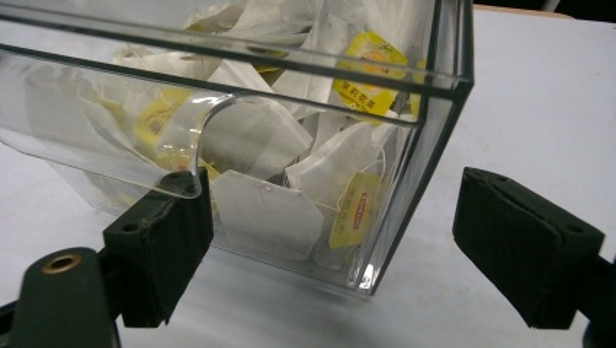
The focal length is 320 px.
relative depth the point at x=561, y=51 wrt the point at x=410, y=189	19.2cm
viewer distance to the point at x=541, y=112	22.0cm
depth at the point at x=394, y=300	14.1cm
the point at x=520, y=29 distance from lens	29.3cm
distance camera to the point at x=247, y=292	14.5cm
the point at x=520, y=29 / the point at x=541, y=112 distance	12.3cm
